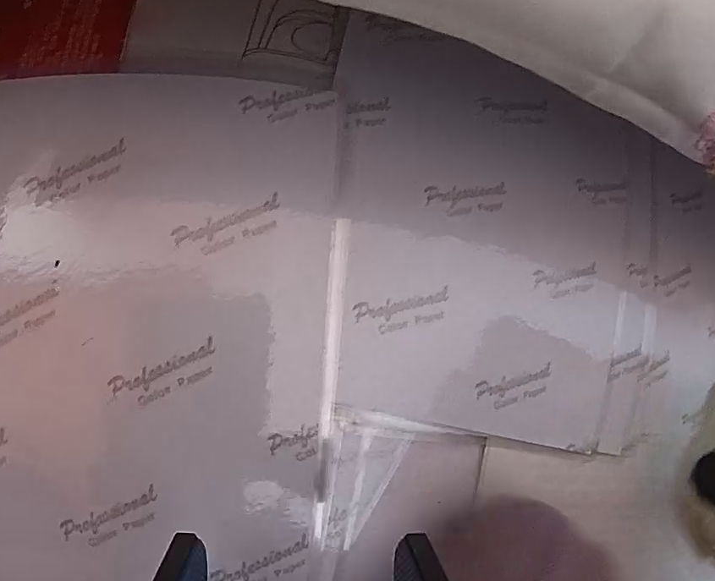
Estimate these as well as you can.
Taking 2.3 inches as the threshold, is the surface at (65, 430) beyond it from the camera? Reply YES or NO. YES
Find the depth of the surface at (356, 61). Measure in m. It's 0.18 metres away.
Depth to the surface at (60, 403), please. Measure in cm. It's roughly 14 centimetres from the lens.
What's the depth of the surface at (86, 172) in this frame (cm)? I'd estimate 15 centimetres.
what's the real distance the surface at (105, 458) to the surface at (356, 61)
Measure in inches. About 6 inches, straight-line.
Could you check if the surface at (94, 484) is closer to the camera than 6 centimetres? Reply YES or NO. NO
